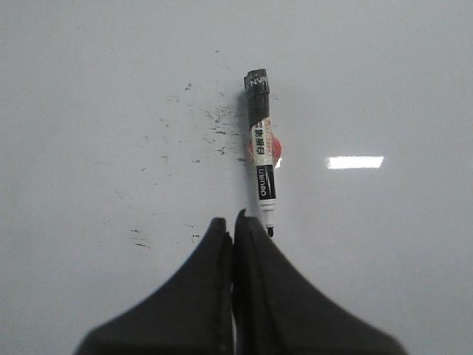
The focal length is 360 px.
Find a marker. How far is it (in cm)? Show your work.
Location: (256, 88)
Endpoints: (257, 70), (273, 235)
Size in the image = √((273 - 257)² + (235 - 70)²) = 166 px
Real size ≈ 13.8 cm
Distance from the camera = focal length × real size / size in the image = 360 × 13.8 / 166 = 29.9 cm
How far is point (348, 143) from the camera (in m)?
0.321
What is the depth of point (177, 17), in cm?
33.2
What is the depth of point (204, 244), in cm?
10.2
